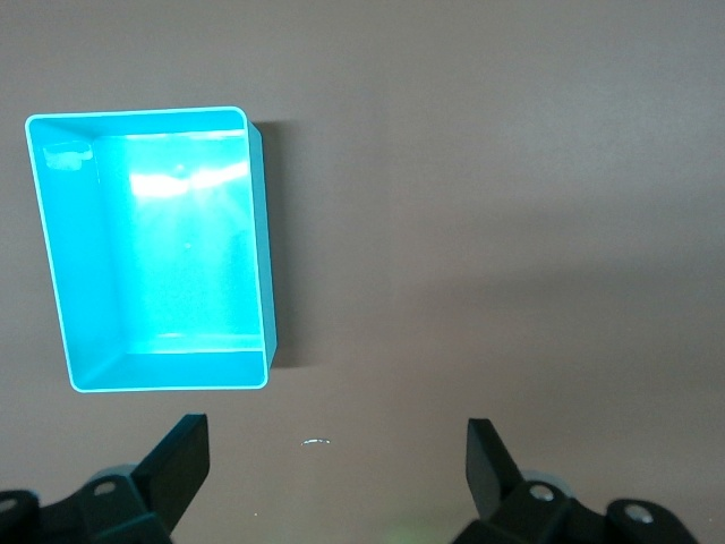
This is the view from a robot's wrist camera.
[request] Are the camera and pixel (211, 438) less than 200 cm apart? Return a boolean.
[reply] True
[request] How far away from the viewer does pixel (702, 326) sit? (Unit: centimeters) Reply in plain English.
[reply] Seen from the camera, pixel (702, 326) lies at a depth of 61.3 cm.
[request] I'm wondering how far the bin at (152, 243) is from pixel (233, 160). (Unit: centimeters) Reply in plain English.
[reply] The vector from pixel (233, 160) to the bin at (152, 243) has a length of 16.1 cm.
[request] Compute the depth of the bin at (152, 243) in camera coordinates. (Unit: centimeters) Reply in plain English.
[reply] The picture puts the bin at (152, 243) at a depth of 59.5 cm.
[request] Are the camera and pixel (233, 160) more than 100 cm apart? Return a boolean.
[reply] False
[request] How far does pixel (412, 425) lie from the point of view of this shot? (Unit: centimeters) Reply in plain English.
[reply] The depth of pixel (412, 425) is 64.5 cm.
